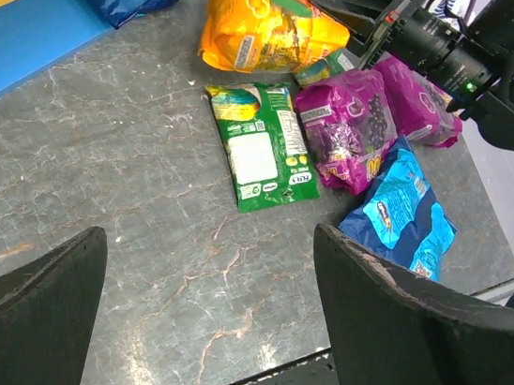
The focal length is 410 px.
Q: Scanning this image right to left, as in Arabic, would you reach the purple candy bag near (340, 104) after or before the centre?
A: before
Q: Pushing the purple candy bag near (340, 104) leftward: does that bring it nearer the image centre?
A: yes
